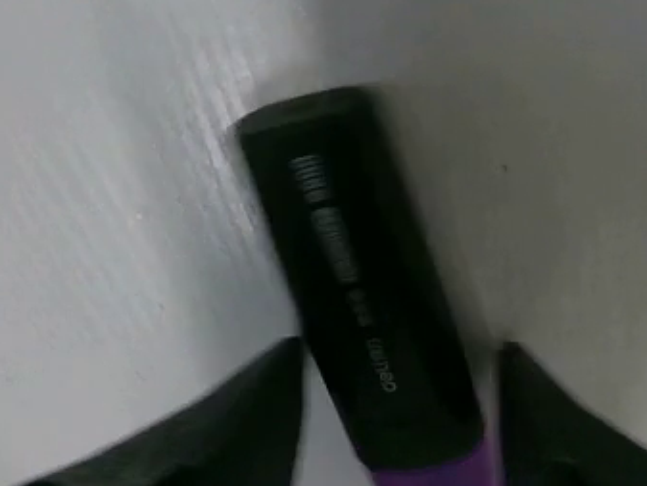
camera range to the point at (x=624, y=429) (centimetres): 15.2
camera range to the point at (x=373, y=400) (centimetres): 13.7
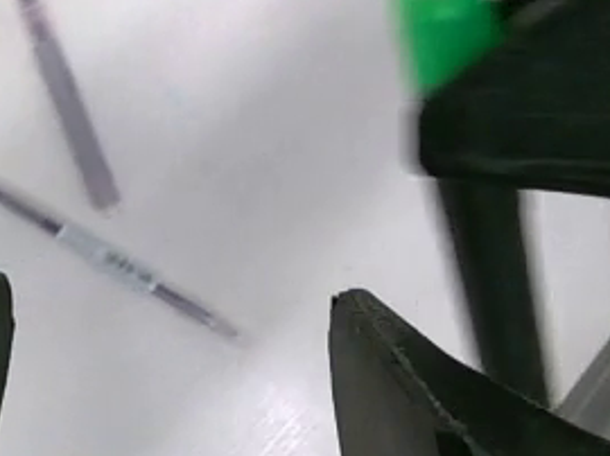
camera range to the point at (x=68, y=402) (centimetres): 36.4
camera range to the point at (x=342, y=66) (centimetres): 45.0
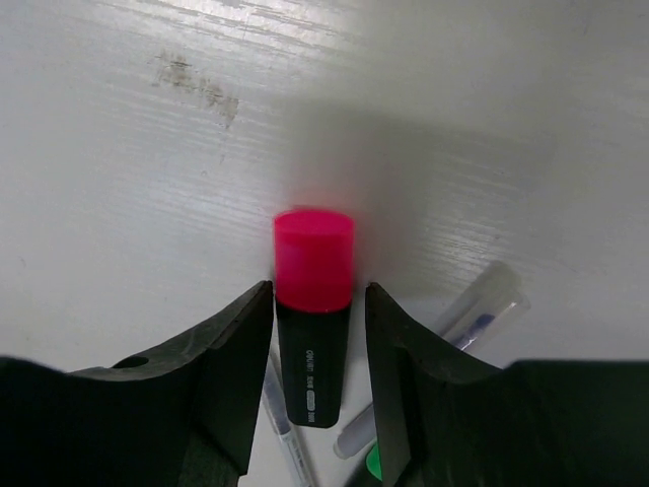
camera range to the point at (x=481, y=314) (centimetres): 14.7
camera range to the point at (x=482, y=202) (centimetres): 12.6
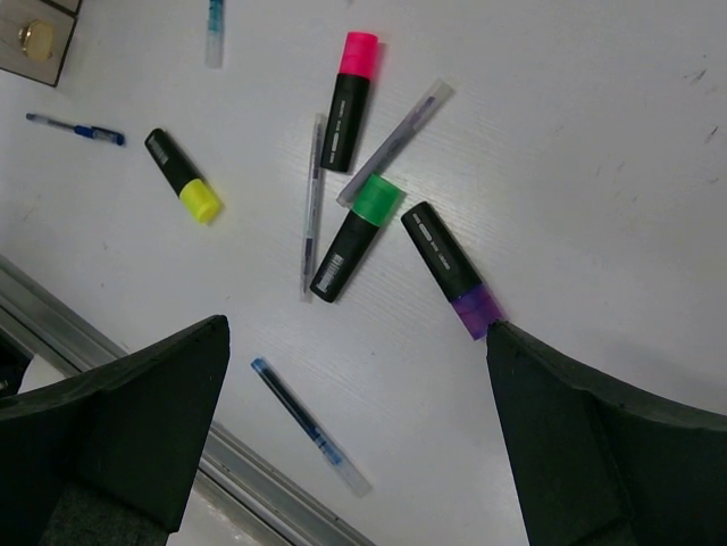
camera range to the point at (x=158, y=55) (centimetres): 42.8
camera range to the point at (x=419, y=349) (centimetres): 33.7
